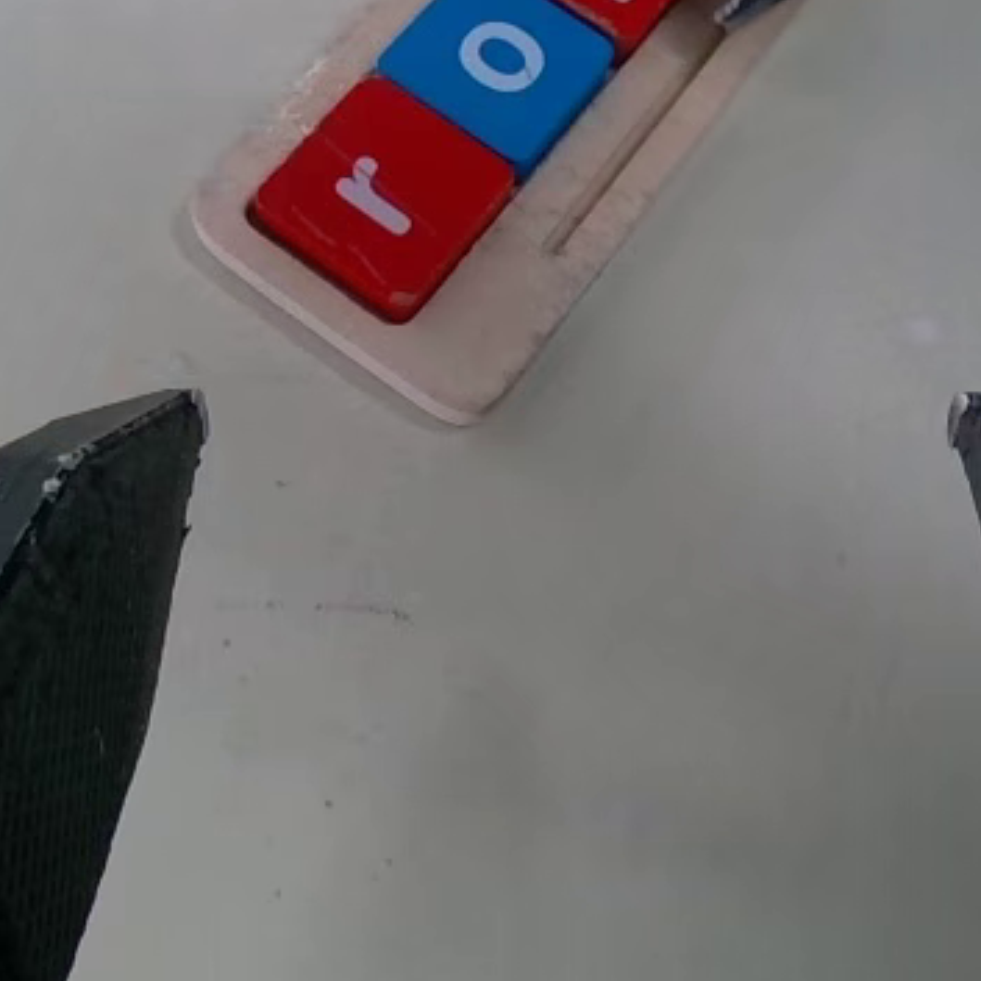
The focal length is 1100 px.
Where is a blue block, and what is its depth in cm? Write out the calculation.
Location: (496, 56)
Opposite edges: (428, 8), (573, 115)
Apparent span = √((573 − 428)² + (115 − 8)²) = 180 px
Actual span ≈ 3.2 cm
Depth = focal length × actual span ÷ apparent span = 1100 × 3.2 ÷ 180 = 19.6 cm
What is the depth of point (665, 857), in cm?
15.3
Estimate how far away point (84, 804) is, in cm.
7.4
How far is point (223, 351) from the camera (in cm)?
17.2
